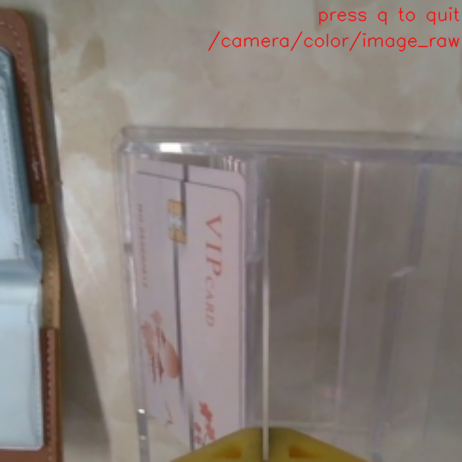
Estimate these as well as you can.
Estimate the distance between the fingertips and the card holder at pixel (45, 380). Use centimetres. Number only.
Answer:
10
